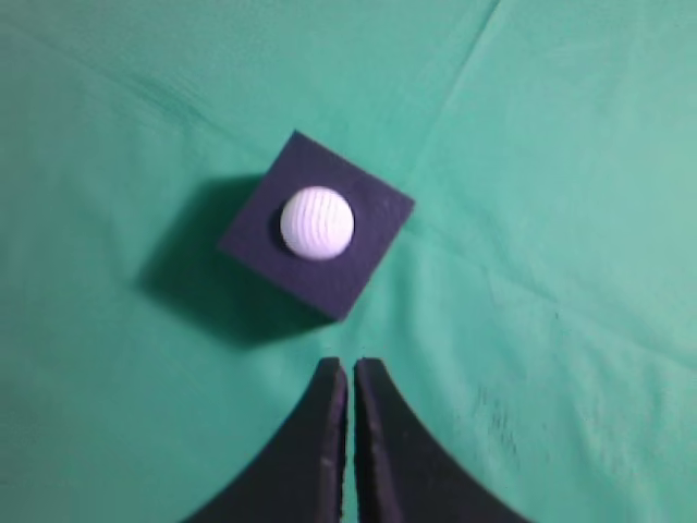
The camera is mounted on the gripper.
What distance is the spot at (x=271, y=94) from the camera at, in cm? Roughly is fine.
Close to 40cm.
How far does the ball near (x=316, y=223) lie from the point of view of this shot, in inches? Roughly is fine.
11in.
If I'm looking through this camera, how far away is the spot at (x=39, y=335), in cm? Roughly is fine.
Its depth is about 38cm.
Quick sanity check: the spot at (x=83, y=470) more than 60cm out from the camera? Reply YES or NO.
NO
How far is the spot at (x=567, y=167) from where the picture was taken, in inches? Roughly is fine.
Looks like 15in.
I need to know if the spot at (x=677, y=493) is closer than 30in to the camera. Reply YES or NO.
YES
